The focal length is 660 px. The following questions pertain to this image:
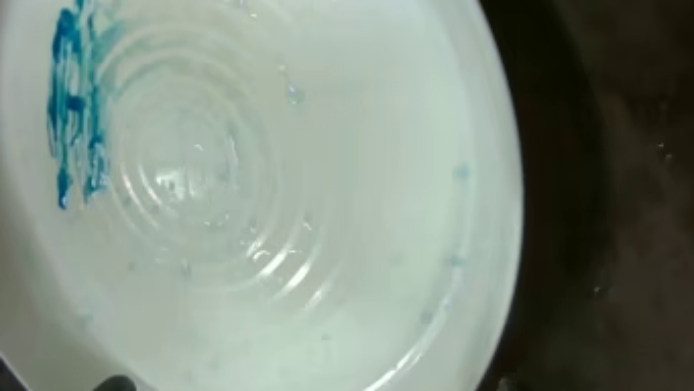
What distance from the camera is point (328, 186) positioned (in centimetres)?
16.1

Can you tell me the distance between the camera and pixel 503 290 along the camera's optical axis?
5.18 inches

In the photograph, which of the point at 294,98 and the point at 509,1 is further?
the point at 294,98

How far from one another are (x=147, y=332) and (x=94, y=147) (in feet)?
0.193

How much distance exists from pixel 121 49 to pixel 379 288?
0.094 m

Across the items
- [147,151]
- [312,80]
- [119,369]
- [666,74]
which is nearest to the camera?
[666,74]

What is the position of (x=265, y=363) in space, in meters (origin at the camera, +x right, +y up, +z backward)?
(-0.023, -0.046, -0.184)

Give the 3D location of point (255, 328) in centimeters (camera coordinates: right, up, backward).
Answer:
(-2.5, -3.7, -18.2)

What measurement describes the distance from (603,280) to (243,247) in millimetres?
89

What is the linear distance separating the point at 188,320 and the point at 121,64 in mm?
76

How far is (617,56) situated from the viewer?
129 mm

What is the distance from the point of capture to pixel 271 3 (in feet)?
0.504

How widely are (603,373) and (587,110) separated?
2.28 inches

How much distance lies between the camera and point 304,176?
16.3 cm

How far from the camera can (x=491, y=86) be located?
127 mm

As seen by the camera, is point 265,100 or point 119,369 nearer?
point 265,100

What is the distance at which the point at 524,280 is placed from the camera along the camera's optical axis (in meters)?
0.149

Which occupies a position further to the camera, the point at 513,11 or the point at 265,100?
the point at 265,100

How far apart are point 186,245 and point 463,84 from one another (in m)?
0.092

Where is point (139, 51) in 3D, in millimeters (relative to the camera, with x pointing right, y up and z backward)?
(-56, 39, -173)

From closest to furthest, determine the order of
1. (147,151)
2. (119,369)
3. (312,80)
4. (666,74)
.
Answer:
(666,74)
(312,80)
(147,151)
(119,369)

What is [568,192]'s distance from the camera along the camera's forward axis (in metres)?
0.140

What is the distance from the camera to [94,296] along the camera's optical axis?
0.208m
